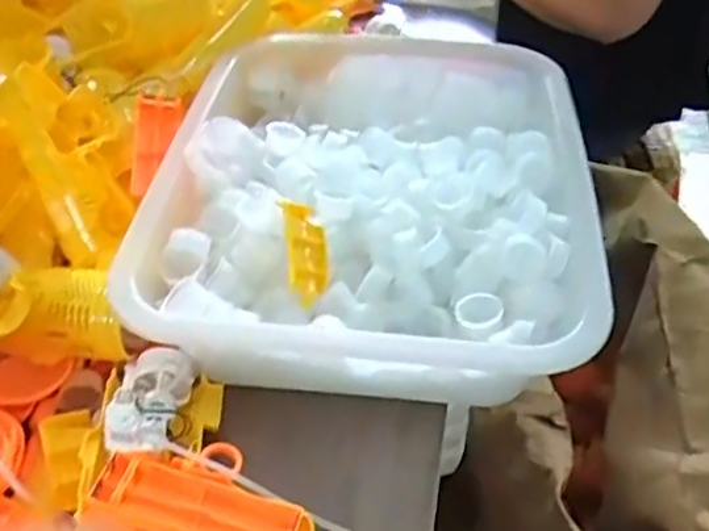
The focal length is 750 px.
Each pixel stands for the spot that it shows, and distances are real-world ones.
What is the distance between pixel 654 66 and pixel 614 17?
0.114 metres

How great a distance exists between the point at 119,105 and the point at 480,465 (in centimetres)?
43.9

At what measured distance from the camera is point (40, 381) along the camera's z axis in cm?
47.9

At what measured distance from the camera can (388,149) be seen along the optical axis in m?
0.598

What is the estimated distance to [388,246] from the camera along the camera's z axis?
0.513 meters

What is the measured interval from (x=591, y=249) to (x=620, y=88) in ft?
2.049

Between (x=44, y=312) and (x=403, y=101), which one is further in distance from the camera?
(x=403, y=101)

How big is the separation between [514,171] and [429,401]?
181 millimetres

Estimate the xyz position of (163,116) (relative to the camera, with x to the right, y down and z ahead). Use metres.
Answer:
(-0.150, -0.117, 0.591)

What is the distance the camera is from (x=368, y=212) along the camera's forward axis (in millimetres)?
531

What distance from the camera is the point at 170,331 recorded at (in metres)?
0.432

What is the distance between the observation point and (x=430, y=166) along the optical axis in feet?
1.897

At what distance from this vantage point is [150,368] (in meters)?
0.462

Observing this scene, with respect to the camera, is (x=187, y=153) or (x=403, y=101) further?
(x=403, y=101)

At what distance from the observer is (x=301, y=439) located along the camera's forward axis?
46.8 cm

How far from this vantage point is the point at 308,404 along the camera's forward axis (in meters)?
0.486

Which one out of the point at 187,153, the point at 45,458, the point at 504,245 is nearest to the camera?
the point at 45,458

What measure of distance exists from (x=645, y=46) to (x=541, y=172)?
1.641 feet

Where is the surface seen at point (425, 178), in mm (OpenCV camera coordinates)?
(54, -66, 568)

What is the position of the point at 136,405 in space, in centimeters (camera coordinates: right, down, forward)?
(-12.6, 8.1, 43.6)

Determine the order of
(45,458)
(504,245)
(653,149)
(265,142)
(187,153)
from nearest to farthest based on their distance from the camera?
(45,458), (504,245), (187,153), (265,142), (653,149)

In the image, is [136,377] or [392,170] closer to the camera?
[136,377]

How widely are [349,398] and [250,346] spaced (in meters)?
0.085
